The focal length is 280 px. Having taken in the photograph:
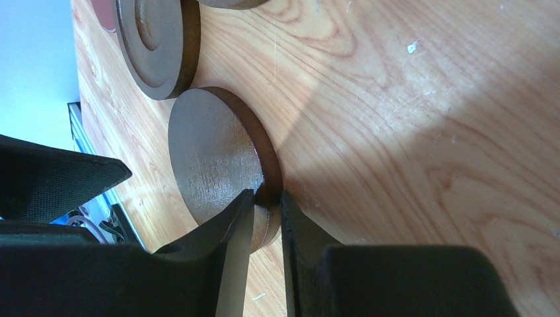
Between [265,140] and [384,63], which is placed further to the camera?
[265,140]

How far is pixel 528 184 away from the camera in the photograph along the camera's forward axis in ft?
0.25

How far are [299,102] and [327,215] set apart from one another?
5.4 centimetres

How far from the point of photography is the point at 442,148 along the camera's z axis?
9.1 centimetres

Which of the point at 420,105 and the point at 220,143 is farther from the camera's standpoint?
the point at 220,143

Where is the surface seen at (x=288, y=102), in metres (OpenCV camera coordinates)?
(0.005, -0.026, 0.132)

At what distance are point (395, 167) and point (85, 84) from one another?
43.0 centimetres

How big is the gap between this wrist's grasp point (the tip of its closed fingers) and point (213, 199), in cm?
5.0

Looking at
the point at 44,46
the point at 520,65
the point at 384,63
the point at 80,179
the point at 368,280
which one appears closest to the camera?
the point at 368,280

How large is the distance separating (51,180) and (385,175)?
0.590 feet

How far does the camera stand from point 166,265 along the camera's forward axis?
41 mm

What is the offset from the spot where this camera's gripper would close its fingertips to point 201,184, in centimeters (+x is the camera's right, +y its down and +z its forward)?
(-4.5, -0.1, 4.1)

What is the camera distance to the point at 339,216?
129 mm

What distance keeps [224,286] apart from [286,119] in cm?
8.6

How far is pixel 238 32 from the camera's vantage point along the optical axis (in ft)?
0.47

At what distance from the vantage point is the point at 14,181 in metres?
0.16

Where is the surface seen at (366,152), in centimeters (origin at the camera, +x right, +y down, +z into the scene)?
(3.5, -0.2, 11.1)

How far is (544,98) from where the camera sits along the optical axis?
7.1 cm

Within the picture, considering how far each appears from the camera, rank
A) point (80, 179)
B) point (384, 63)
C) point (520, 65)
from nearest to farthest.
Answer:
1. point (520, 65)
2. point (384, 63)
3. point (80, 179)

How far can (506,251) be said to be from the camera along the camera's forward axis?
0.09 m

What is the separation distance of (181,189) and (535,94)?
0.663 feet

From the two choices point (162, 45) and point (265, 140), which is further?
point (162, 45)

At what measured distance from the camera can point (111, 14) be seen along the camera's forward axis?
0.820ft

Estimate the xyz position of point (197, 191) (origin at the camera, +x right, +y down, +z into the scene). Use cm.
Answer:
(-5.5, 2.4, 19.6)

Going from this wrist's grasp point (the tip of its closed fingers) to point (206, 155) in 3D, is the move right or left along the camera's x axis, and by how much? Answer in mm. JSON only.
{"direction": "left", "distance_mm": 38}

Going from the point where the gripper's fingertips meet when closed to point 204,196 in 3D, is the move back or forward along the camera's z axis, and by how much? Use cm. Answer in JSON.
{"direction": "forward", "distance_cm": 4.2}

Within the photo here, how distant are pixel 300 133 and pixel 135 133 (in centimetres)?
23.0
